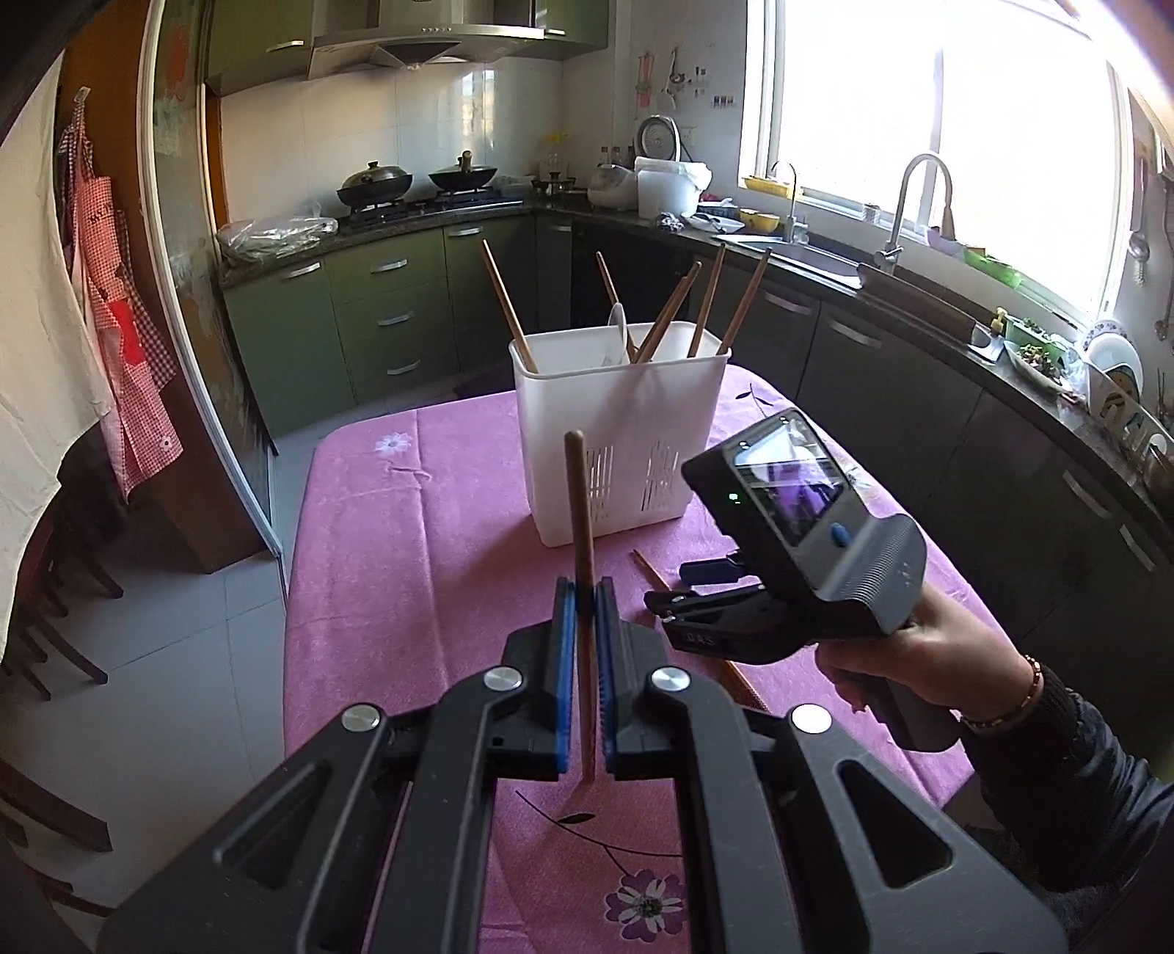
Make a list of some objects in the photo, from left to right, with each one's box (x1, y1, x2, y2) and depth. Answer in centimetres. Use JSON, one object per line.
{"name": "clear plastic bag", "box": [216, 216, 338, 263], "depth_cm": 109.1}
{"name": "black wok", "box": [337, 161, 413, 209], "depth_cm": 134.4}
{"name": "black wok", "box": [429, 150, 497, 192], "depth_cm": 152.7}
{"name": "white plastic basket", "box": [510, 322, 729, 547], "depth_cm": 30.1}
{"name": "white plastic bucket", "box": [636, 158, 712, 220], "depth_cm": 120.8}
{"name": "yellow bowl", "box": [740, 209, 781, 234], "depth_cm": 122.0}
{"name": "silver faucet", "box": [873, 152, 955, 274], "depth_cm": 91.8}

